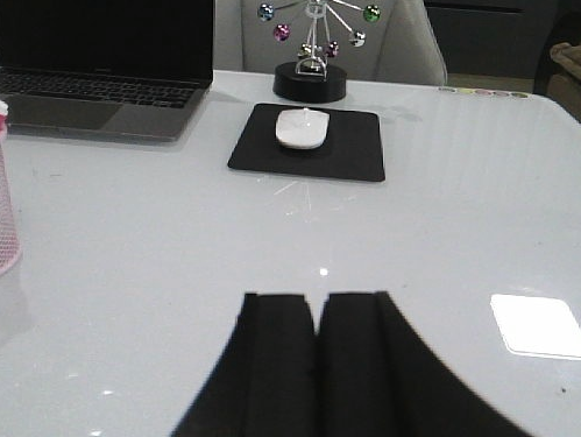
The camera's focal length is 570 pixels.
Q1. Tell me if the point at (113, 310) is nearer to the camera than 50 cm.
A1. Yep.

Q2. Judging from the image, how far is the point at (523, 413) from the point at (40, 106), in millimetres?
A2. 595

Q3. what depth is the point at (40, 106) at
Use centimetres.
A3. 67.4

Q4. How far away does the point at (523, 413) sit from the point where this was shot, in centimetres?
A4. 33.4

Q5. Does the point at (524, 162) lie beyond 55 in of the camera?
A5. Nope.

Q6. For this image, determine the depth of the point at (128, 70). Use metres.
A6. 0.798

